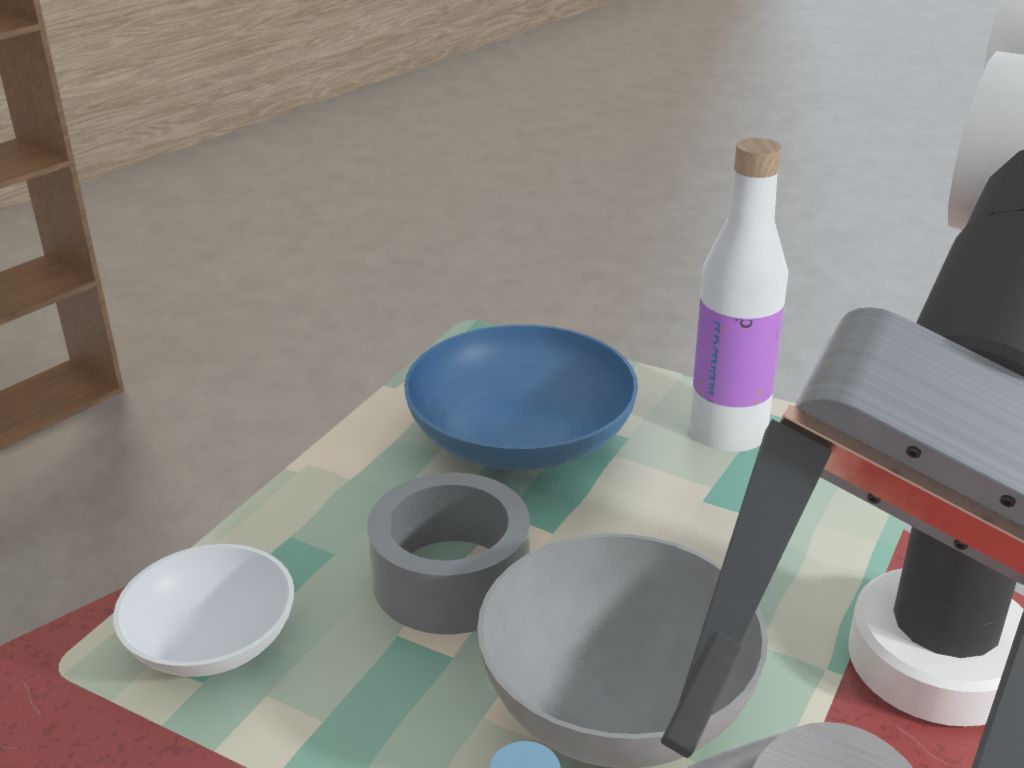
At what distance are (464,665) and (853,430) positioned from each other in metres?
0.365

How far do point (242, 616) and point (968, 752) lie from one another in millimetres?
433

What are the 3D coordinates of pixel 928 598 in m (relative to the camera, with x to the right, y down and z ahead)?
(0.230, 0.118, 0.648)

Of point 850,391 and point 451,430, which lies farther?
point 451,430

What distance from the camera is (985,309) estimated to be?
0.421m

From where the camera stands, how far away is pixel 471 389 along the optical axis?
943 millimetres

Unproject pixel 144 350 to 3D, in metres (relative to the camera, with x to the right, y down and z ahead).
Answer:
(-0.721, -0.066, 2.305)

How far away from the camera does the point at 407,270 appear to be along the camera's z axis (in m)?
2.591

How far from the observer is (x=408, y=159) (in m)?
3.152

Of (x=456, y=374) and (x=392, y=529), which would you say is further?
(x=456, y=374)

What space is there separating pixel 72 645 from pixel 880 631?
484 millimetres

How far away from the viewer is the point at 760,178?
30.98 inches

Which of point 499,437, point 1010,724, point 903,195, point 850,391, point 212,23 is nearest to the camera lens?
point 1010,724

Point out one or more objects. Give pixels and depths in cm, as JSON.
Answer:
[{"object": "bowl", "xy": [204, 609], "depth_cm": 74.1}]

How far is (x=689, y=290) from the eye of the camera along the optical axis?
250.0cm

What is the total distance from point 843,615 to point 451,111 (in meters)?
2.924

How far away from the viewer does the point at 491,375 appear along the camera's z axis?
37.57 inches

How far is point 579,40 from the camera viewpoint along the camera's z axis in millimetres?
4088
